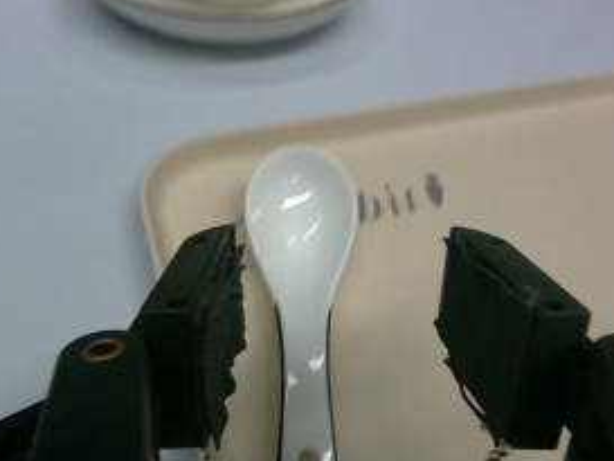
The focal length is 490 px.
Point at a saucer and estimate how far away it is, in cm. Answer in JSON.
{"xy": [172, 19], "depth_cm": 24.9}
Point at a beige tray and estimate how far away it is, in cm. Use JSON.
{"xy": [610, 169], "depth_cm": 24.2}
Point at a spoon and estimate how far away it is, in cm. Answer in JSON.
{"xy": [302, 194], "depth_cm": 20.1}
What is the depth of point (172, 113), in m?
0.245
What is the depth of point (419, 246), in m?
0.200
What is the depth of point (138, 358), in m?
0.067
